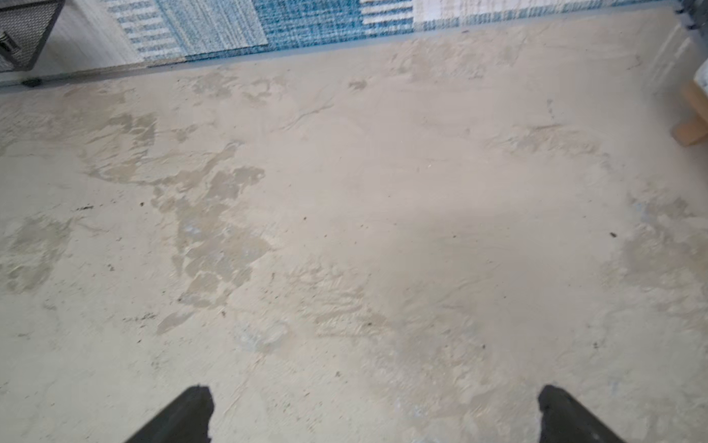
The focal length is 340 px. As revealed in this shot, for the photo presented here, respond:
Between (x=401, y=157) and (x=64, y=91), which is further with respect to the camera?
(x=64, y=91)

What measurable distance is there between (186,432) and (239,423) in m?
0.206

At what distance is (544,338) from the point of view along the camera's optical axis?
0.249 meters

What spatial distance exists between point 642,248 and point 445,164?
0.582 feet

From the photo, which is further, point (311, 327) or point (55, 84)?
point (55, 84)

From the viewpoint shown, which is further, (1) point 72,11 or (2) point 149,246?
(1) point 72,11

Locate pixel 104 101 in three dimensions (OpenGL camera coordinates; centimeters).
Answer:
(-35.0, 15.8, -50.2)

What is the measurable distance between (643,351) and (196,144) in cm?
47.0

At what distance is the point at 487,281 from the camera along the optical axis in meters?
0.278

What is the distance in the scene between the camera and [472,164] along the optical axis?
1.095ft

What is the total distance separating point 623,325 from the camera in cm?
24.2

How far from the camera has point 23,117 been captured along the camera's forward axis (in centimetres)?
52.2

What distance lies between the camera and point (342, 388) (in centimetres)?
26.2

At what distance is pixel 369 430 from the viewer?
0.245 meters

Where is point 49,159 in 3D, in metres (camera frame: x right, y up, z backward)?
(-0.389, 0.074, -0.462)

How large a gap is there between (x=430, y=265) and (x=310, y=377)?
0.423 ft

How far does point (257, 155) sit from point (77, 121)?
293 millimetres

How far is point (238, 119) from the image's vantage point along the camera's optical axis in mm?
428

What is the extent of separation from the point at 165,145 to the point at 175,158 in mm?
31

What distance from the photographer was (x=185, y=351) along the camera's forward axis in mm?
301

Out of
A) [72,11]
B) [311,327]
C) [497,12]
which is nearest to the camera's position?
[311,327]

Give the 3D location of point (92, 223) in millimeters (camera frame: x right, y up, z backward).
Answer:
(-285, -2, -393)

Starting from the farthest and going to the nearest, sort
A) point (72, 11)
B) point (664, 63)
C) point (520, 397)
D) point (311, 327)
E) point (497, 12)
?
point (72, 11) > point (497, 12) > point (664, 63) > point (311, 327) > point (520, 397)
